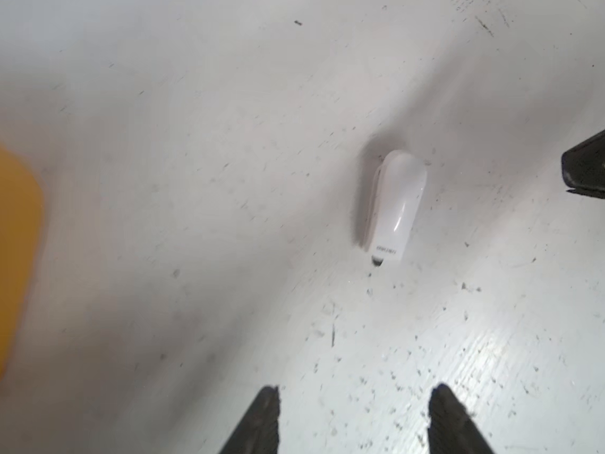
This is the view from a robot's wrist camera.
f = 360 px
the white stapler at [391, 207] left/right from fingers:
2.5 centimetres right
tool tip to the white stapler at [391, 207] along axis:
12.4 centimetres
